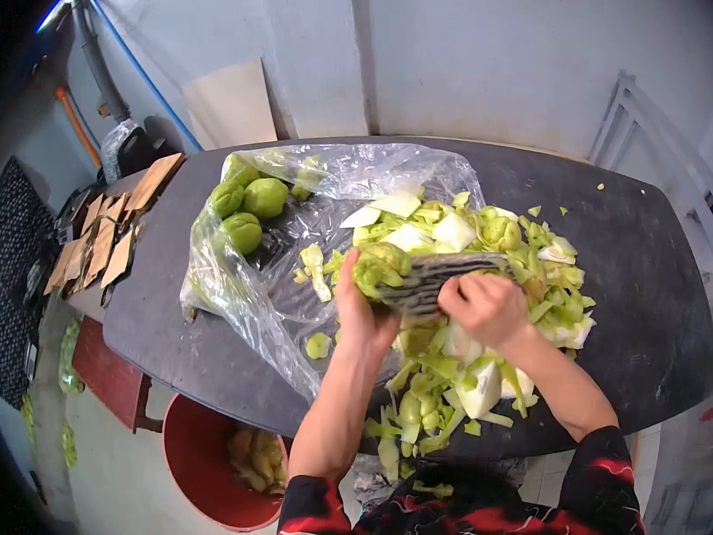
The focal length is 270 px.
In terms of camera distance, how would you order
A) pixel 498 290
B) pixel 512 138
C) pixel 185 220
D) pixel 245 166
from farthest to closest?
pixel 512 138
pixel 185 220
pixel 245 166
pixel 498 290

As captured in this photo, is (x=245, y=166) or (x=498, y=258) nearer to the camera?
(x=498, y=258)

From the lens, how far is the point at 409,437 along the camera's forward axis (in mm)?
336

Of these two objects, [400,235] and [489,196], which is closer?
[400,235]

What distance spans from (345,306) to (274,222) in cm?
37.2

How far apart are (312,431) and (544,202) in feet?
2.148

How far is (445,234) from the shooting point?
43.1 centimetres

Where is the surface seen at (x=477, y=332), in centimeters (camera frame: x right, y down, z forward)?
(12.8, 7.0, 26.6)

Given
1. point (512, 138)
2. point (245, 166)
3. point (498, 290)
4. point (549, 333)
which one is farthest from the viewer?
point (512, 138)

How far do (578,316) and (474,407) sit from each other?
0.838 feet

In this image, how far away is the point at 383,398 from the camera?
379 millimetres

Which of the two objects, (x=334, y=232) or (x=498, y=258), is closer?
(x=498, y=258)

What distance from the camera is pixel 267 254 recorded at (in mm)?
563

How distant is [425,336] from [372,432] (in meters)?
0.165

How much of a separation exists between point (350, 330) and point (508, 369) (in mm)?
262

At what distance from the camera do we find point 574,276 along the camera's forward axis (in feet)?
1.306

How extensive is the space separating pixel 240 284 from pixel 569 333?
0.561 metres

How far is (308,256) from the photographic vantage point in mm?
530

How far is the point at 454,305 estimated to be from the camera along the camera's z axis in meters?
0.273

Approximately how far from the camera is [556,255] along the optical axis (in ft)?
1.398

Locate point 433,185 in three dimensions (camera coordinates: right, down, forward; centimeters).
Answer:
(17.0, -18.5, 57.4)

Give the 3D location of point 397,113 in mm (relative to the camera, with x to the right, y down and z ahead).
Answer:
(209, -856, 1333)

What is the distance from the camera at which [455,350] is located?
0.360m
